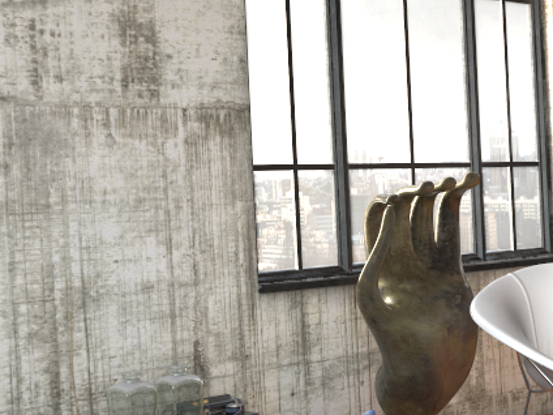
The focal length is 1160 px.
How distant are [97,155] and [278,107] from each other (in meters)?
1.19

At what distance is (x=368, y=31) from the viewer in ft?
21.2

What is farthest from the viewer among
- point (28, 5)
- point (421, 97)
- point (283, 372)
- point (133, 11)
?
point (421, 97)

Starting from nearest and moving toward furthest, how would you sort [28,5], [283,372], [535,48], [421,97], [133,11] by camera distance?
[28,5], [133,11], [283,372], [421,97], [535,48]

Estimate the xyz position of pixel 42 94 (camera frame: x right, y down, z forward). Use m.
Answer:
(-1.01, -0.49, 5.03)

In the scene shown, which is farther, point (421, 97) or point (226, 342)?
point (421, 97)

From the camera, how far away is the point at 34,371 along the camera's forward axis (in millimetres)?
4958

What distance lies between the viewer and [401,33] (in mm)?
6622

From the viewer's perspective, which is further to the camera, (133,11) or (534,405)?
(534,405)

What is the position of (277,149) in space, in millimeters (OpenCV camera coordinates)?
(4, -301, 6004)

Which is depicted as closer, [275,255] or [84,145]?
[84,145]

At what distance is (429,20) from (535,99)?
1054 millimetres

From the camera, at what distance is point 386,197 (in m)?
5.51

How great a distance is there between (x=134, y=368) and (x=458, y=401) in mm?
2230

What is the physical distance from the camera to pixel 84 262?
16.8ft

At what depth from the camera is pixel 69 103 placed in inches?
201

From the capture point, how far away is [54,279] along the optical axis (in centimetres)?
503

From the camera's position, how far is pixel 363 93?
6.41 metres

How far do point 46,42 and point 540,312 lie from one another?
100 inches

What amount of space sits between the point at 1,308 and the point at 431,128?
9.61 ft

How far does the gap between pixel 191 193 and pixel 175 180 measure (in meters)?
0.11

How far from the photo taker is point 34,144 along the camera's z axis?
16.4 ft

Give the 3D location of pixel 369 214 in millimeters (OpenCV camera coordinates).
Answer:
(465, 36, 5747)
